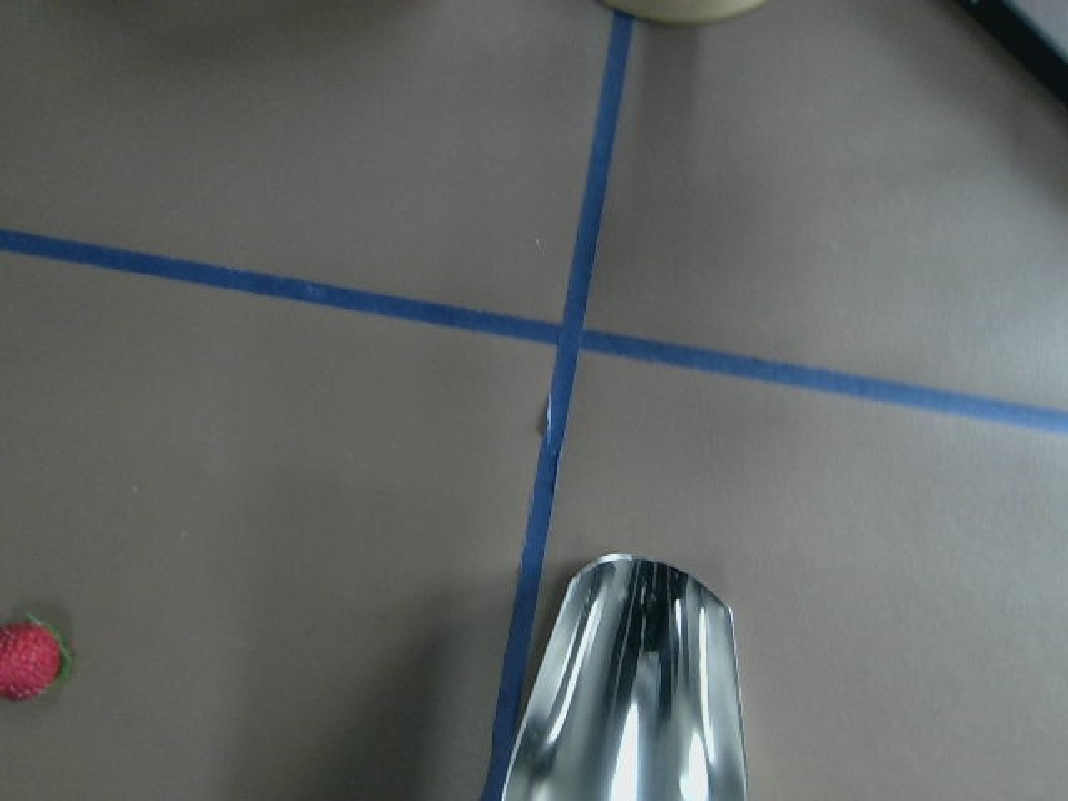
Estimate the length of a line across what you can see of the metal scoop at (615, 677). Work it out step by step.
Real size ≈ 8.8 cm
Edges: (536, 677), (736, 677)
Size in pixels = 736 - 536 = 200 px
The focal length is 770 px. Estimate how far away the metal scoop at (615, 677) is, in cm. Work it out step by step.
Depth = focal length · real size / size in pixels = 770 · 8.8 / 200 = 33.9 cm
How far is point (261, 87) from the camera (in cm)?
36.6
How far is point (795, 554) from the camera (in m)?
0.350
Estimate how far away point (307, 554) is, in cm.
34.7
